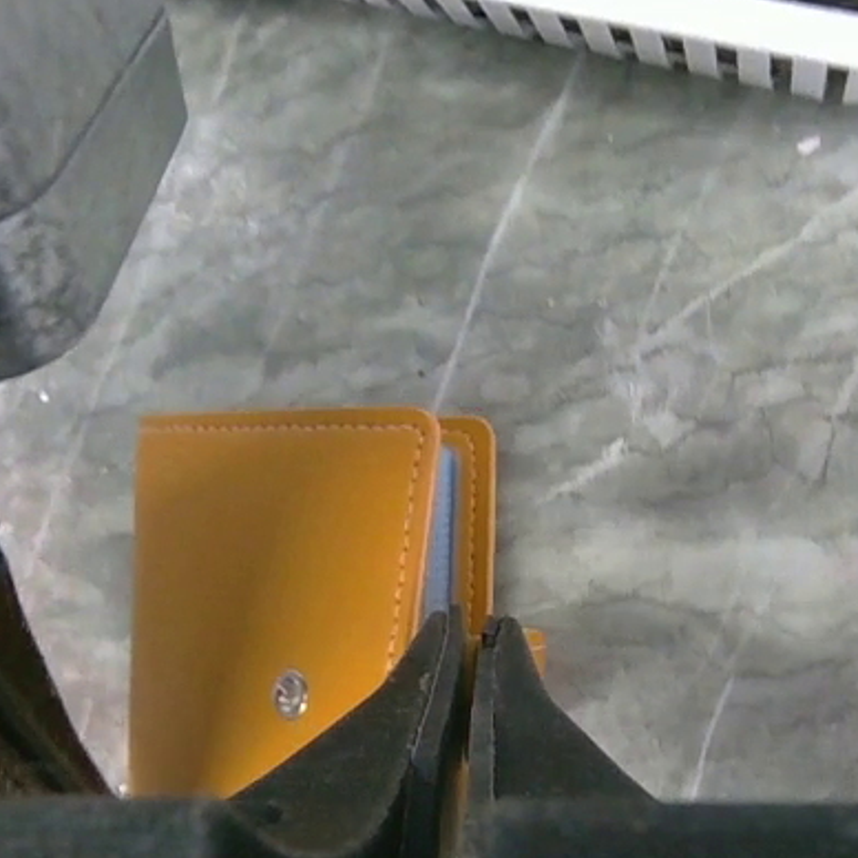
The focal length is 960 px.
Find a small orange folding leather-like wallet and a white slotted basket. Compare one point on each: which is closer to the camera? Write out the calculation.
Small orange folding leather-like wallet: at (315, 511), depth ≈ 17.0 cm
White slotted basket: at (814, 51), depth ≈ 14.1 cm
Compare the depths: 14.1 < 17.0
Closer: white slotted basket
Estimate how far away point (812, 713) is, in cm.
18.0
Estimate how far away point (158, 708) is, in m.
0.183
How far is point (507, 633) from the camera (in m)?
0.132
